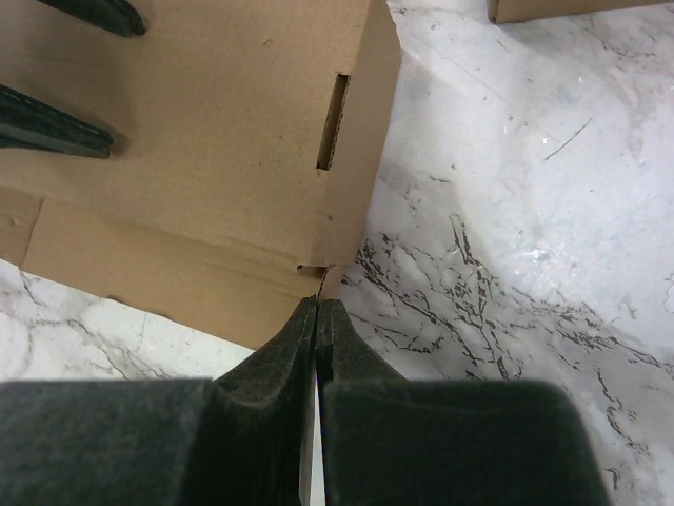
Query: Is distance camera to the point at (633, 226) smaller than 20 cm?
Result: yes
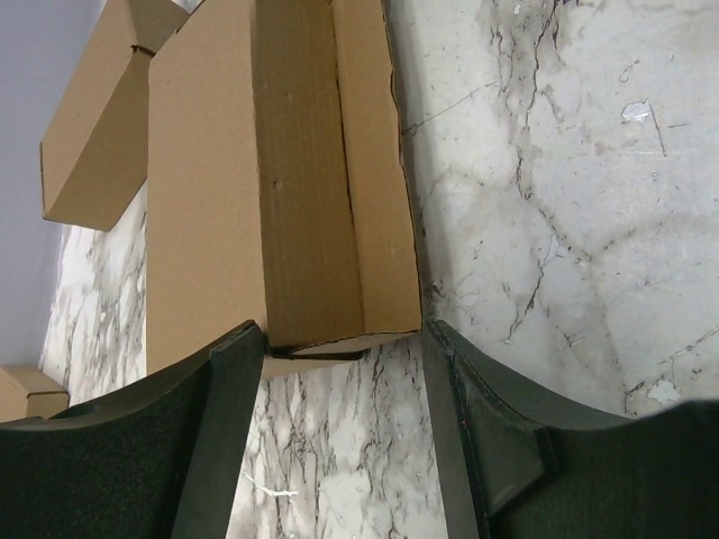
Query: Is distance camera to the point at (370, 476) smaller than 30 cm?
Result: yes
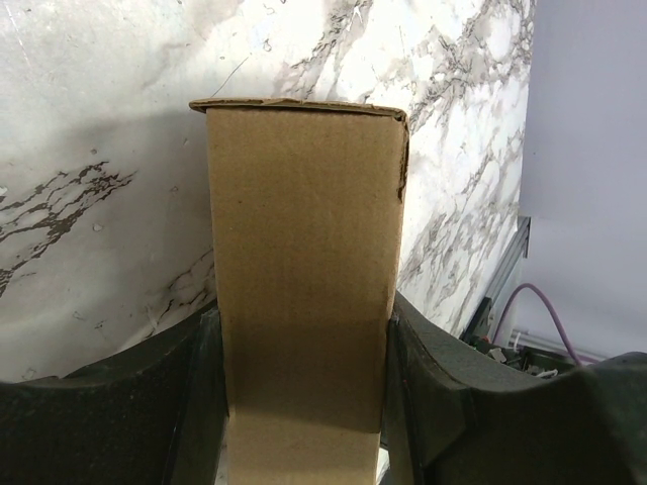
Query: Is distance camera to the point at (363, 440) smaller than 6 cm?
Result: no
